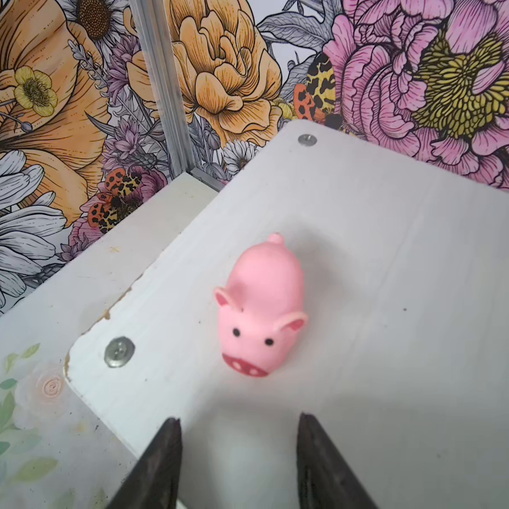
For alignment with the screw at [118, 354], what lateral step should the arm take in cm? left: 4.8 cm
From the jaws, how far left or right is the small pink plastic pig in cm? right: 0.9 cm
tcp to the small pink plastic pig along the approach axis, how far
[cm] 1.7 cm
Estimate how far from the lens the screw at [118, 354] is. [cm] 11.7 cm
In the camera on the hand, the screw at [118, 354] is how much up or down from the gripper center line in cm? up: 0.5 cm
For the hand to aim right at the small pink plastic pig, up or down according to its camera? up
